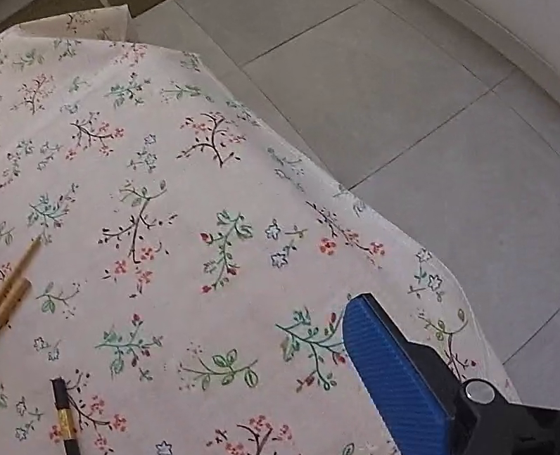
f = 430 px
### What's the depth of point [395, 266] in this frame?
26.6 cm.

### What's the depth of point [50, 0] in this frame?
93.0 cm.

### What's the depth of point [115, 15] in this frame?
50.0 cm.

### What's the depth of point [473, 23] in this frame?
61.8 cm.

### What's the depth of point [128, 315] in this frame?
25.3 cm.

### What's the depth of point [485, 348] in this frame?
21.9 cm.

